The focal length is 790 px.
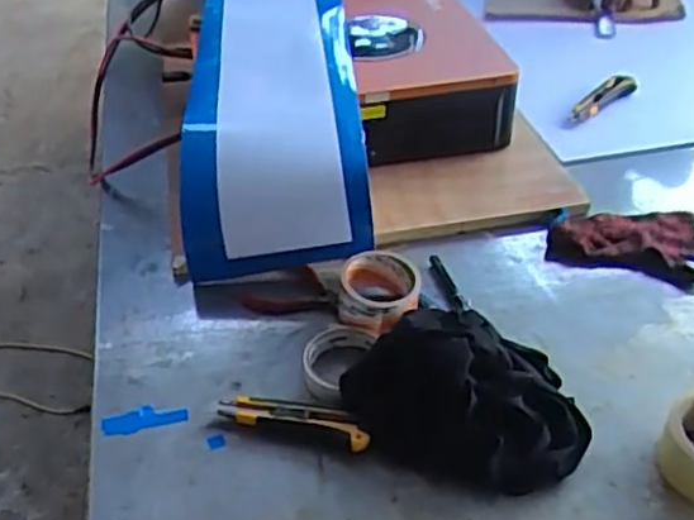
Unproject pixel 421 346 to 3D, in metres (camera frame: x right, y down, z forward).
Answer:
(0.069, 0.080, 0.745)

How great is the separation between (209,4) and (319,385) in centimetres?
66.8

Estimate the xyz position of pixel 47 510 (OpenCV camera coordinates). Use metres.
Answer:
(-0.598, 0.501, 1.551)

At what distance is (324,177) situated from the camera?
926 mm

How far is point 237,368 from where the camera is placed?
0.83 meters

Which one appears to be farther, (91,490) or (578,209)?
(578,209)

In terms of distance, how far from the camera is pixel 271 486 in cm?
70.8

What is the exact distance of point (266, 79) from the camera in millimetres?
1178

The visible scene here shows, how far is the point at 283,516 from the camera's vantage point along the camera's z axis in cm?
68.3

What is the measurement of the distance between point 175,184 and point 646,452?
0.63 meters

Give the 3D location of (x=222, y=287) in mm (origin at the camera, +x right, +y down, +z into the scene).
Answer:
(-146, 33, 919)

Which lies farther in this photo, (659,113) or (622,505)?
(659,113)

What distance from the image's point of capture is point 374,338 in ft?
2.71

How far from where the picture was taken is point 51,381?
5.900 feet

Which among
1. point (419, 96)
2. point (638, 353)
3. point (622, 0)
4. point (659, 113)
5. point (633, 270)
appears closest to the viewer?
point (638, 353)

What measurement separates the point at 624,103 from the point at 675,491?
69.1cm

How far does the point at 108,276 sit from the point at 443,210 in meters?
0.42

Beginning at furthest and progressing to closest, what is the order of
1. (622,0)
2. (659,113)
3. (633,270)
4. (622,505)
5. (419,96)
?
(622,0) → (659,113) → (419,96) → (633,270) → (622,505)

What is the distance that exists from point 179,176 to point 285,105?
0.17 m

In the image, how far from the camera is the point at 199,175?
0.99 m

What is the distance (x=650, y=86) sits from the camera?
1.25 metres

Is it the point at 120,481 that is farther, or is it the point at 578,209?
the point at 578,209

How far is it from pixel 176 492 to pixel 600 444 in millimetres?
385
